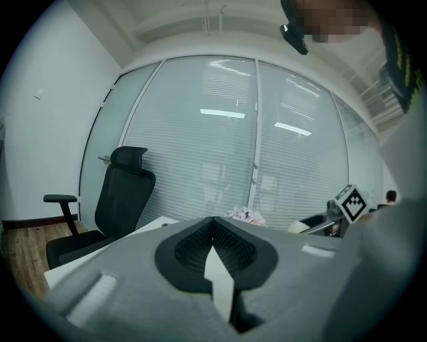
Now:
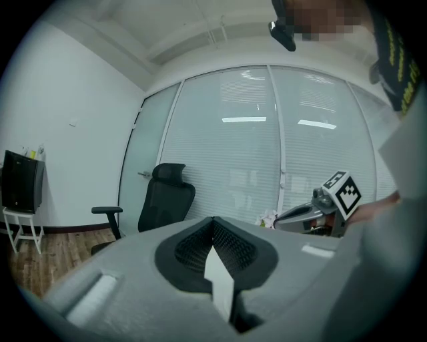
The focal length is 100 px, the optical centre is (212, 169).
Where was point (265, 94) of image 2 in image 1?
[247, 89]
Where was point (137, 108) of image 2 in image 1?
[109, 85]
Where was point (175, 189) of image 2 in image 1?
[134, 178]
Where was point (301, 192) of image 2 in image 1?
[269, 190]
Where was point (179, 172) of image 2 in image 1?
[139, 156]
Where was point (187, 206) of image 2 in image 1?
[146, 196]
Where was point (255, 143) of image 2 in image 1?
[229, 135]
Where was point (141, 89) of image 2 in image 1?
[119, 65]
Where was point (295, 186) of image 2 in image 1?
[265, 184]
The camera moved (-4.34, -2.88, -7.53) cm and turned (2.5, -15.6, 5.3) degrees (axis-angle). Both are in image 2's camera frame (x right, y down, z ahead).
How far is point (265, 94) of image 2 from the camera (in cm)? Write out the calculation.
Match in image 1: (247, 89)
Lens distortion: too large to triangulate
Estimated depth: about 73.2 cm
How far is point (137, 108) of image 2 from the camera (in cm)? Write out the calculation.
Match in image 1: (109, 85)
Lens distortion: too large to triangulate
Estimated depth: about 138.5 cm
